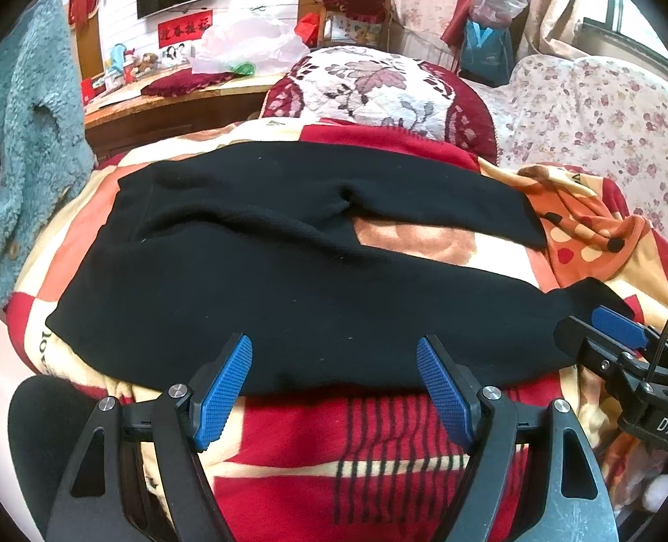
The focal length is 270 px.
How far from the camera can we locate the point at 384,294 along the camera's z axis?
197mm

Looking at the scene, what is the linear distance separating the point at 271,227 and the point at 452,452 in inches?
8.52

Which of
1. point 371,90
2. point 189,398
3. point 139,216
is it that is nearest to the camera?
point 189,398

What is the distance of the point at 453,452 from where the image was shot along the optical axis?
14.0 centimetres

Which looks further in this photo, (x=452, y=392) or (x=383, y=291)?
(x=383, y=291)

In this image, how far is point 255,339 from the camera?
16.3 centimetres

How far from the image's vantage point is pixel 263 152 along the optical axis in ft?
0.902

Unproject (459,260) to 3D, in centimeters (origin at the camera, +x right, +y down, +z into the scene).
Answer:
(12.8, -1.0, 25.2)

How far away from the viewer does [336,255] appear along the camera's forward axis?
0.670 feet

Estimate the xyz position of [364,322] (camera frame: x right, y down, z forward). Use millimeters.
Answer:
(21, 35, 182)

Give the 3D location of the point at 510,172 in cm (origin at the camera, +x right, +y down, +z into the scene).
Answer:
(33.3, -18.7, 40.2)

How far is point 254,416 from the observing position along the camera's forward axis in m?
0.152

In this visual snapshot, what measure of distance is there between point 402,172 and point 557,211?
28.2 cm

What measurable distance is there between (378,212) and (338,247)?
8.1 centimetres

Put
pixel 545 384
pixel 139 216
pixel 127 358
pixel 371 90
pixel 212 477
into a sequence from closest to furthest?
pixel 212 477 → pixel 127 358 → pixel 545 384 → pixel 139 216 → pixel 371 90

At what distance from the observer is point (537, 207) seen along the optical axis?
1.146 ft

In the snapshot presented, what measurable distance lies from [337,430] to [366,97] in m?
0.545

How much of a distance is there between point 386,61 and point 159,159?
1.907 feet

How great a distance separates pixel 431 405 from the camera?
0.164 m

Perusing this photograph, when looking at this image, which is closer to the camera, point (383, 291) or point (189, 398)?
point (189, 398)

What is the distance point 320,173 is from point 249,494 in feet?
0.930

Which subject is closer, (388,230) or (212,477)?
(212,477)

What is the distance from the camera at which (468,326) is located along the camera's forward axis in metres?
0.194
